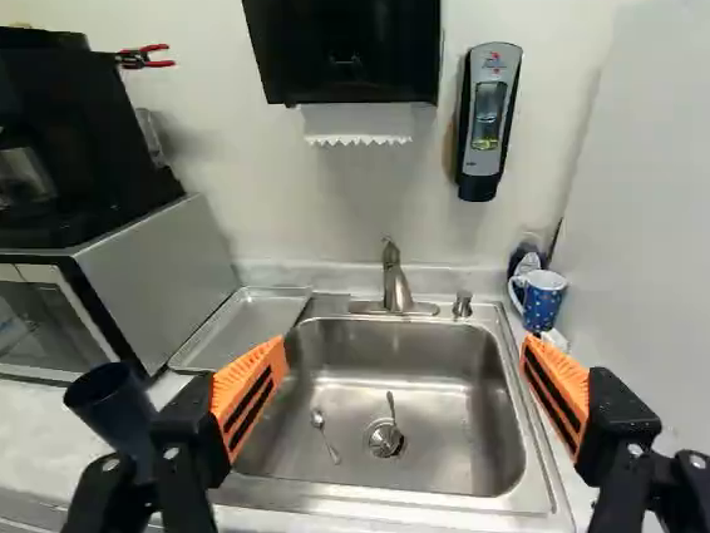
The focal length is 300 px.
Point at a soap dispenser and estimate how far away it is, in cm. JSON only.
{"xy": [488, 117], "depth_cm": 60.0}
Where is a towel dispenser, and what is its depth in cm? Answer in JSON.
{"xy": [341, 36], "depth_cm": 44.7}
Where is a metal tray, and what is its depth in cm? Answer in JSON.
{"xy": [245, 325], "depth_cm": 80.8}
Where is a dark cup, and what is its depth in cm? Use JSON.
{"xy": [111, 400], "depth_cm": 43.4}
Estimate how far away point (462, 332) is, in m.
0.795
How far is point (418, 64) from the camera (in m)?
0.464
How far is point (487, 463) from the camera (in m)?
0.653
